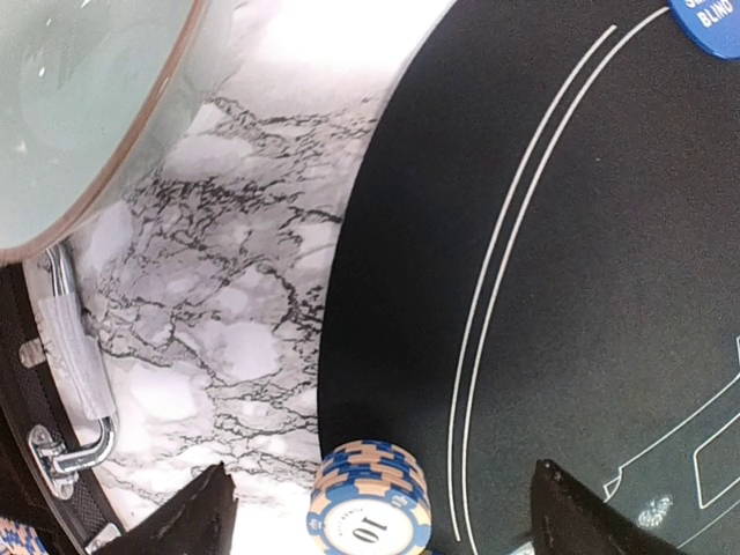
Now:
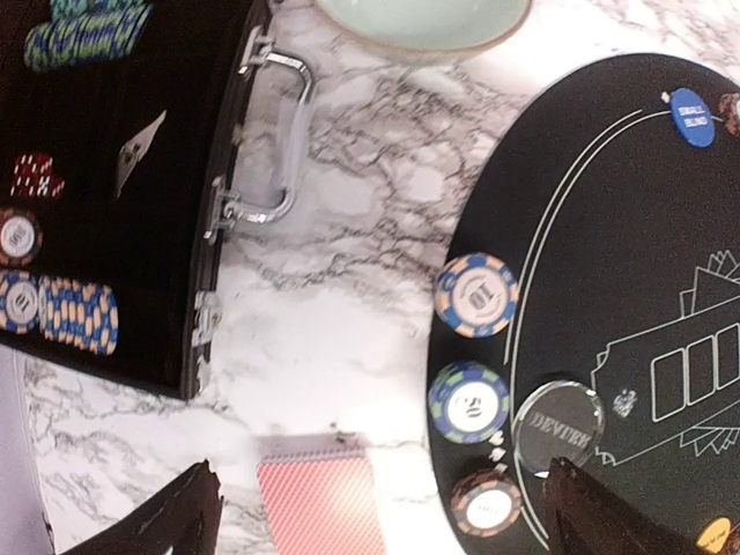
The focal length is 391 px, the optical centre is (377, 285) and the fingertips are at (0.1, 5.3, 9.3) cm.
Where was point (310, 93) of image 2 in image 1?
[60, 277]
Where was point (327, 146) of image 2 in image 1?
[115, 333]
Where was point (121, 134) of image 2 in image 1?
out of view
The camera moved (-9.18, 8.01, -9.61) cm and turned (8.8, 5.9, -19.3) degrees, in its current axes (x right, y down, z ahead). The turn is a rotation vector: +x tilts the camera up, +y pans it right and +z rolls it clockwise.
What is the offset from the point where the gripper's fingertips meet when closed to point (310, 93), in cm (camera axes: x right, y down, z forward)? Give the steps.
Same point in image 1: (60, 277)
Lens distortion: too large to triangulate
Estimated depth ≈ 20.3 cm
Right of the camera ≈ -3.8 cm
Down from the camera ≈ -11.0 cm
From the fingertips = (right, down, depth) - fingertips = (-3.8, -11.0, 20.3) - (0.1, 5.3, 9.3) = (-3.9, -16.3, 11.0) cm
Between the fingers? no
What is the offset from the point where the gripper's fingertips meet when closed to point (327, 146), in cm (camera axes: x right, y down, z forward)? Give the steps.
Same point in image 1: (115, 333)
Lens distortion: too large to triangulate
Estimated depth ≈ 21.4 cm
Right of the camera ≈ -2.8 cm
Down from the camera ≈ -8.0 cm
From the fingertips = (right, down, depth) - fingertips = (-2.8, -8.0, 21.4) - (0.1, 5.3, 9.3) = (-2.9, -13.3, 12.1) cm
Between the fingers? no
